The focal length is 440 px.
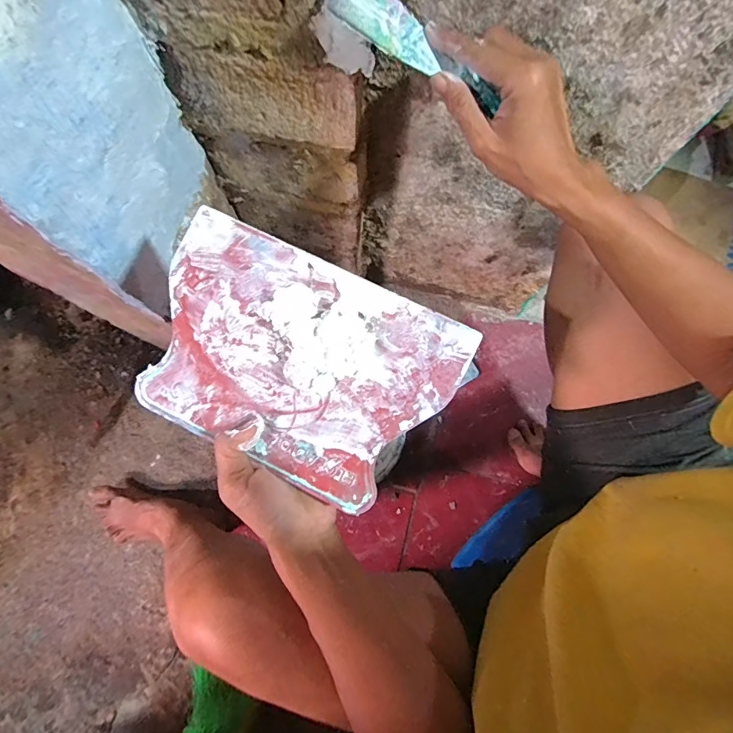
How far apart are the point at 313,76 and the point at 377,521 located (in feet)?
2.002

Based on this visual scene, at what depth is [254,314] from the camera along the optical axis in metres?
0.295

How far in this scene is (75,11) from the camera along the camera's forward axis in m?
0.281

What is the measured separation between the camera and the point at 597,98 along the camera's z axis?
1.175ft

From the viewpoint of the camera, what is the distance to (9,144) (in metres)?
0.262

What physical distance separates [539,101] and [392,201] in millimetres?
275

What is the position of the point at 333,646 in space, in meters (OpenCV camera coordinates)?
(-0.023, 0.194, 0.302)

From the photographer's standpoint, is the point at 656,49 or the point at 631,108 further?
the point at 631,108

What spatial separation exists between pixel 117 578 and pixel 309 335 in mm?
653

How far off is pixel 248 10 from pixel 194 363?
0.250 meters

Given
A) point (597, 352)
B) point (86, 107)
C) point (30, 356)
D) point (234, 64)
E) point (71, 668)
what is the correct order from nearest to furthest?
point (86, 107) → point (234, 64) → point (597, 352) → point (71, 668) → point (30, 356)

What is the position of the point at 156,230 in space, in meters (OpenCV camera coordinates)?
(-0.206, -0.134, 0.429)

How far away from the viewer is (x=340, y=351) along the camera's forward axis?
0.920ft

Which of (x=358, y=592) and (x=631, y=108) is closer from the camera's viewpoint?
(x=358, y=592)

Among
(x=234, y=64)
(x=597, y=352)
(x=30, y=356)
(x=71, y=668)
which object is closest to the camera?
(x=234, y=64)

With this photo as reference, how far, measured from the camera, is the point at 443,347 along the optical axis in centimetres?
28.5

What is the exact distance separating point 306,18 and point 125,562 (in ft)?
2.479

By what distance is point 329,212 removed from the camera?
0.544 metres

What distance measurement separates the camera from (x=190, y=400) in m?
0.298

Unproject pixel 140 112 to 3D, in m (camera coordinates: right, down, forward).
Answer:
(-0.186, -0.209, 0.360)

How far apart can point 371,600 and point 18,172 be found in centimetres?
36.8

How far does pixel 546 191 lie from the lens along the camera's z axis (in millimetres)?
326

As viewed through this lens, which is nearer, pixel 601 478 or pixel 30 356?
pixel 601 478
